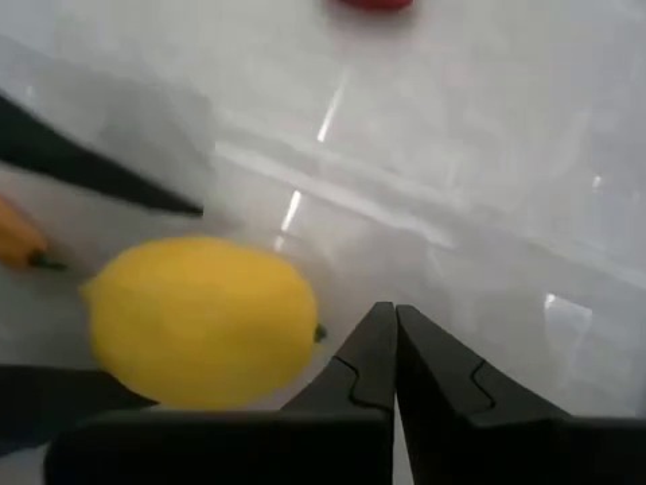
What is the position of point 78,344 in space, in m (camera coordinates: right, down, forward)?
(-0.088, 0.037, 0.164)

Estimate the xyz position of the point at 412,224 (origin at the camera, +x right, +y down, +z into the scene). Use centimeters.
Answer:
(3.2, -0.6, 15.2)

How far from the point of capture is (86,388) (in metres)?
0.13

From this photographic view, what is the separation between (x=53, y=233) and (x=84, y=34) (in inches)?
3.01

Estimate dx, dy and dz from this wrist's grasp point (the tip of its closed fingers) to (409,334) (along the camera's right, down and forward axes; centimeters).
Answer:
(-0.2, -0.2, -2.4)

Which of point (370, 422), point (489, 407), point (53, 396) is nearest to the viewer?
point (370, 422)

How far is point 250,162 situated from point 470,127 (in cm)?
7.9

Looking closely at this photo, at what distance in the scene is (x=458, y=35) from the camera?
6.06 inches

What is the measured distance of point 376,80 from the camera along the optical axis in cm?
15.7

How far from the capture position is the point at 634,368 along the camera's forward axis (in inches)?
5.48

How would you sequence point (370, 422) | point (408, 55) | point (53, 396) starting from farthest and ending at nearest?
1. point (408, 55)
2. point (53, 396)
3. point (370, 422)

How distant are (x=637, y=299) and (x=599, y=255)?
0.02 metres

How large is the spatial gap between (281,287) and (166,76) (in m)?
0.10

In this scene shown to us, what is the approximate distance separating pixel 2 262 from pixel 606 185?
216mm

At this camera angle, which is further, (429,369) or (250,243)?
(250,243)

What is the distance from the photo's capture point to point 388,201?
0.503 ft

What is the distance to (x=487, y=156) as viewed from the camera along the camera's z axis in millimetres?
150

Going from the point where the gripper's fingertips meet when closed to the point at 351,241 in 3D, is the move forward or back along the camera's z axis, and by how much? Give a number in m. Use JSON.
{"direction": "forward", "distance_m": 0.046}

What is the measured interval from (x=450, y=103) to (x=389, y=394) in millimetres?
121

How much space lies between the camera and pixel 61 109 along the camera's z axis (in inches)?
6.74

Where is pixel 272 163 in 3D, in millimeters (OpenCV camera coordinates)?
(-18, -28, 160)

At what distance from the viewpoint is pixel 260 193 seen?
0.523ft

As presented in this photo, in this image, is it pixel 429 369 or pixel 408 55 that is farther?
pixel 408 55

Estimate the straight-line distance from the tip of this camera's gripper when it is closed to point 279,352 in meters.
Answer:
0.03

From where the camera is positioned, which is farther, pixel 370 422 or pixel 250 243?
pixel 250 243

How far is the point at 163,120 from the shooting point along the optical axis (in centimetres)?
16.6

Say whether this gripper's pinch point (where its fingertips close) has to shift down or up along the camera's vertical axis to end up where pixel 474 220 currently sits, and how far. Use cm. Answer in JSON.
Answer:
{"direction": "up", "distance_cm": 2.7}
